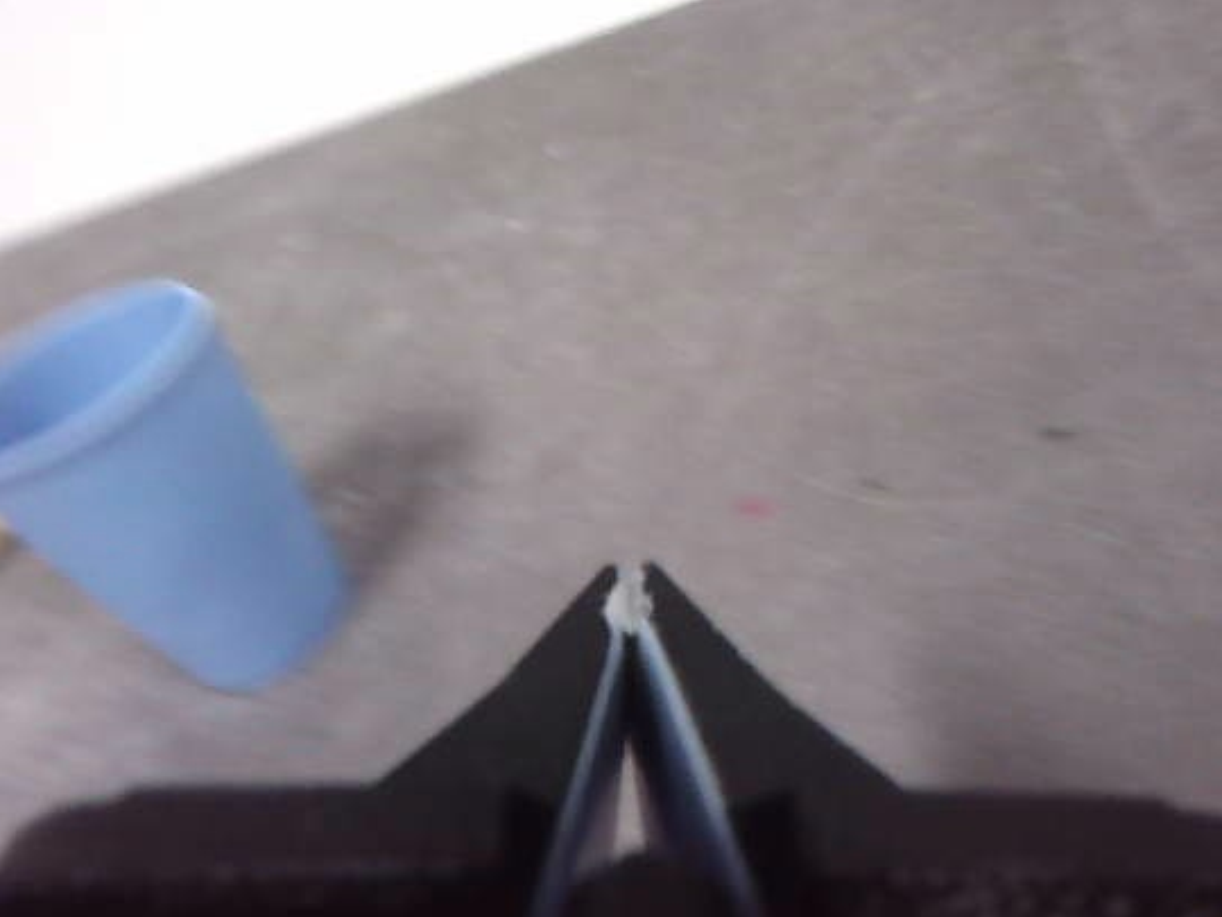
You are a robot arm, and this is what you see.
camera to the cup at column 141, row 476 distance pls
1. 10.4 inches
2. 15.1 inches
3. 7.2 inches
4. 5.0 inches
1.

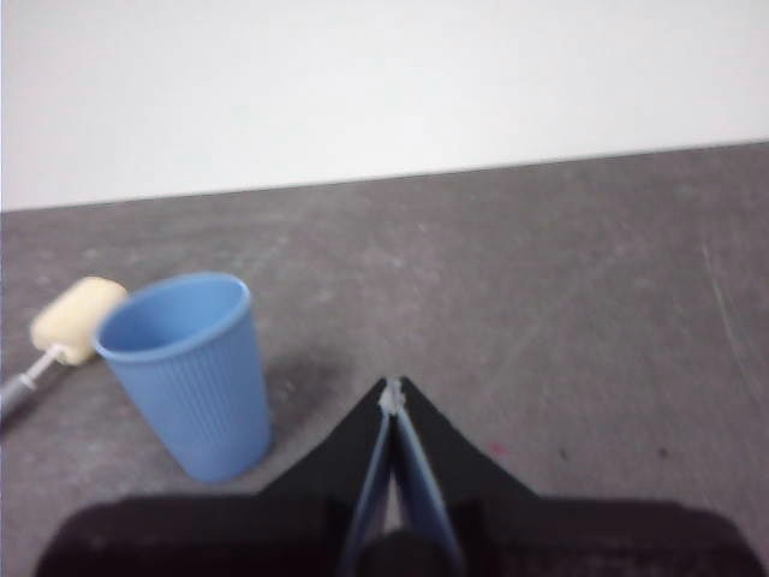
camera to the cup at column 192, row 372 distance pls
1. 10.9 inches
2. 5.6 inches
1.

